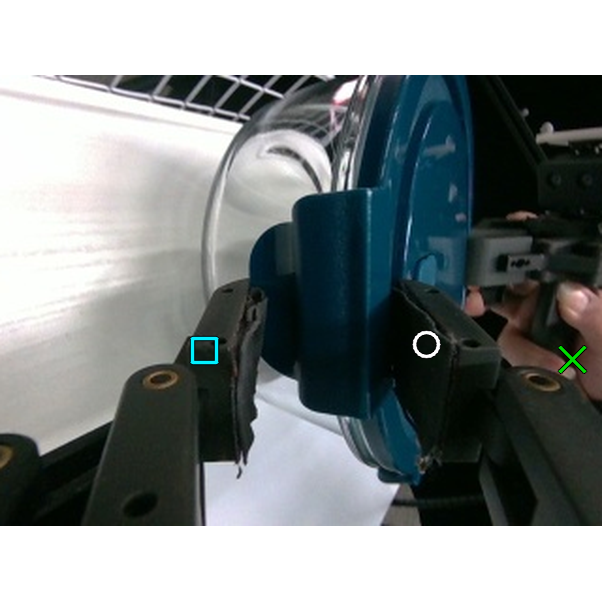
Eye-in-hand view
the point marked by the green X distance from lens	28.8 centimetres.
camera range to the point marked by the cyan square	7.4 centimetres.
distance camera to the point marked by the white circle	8.3 centimetres.
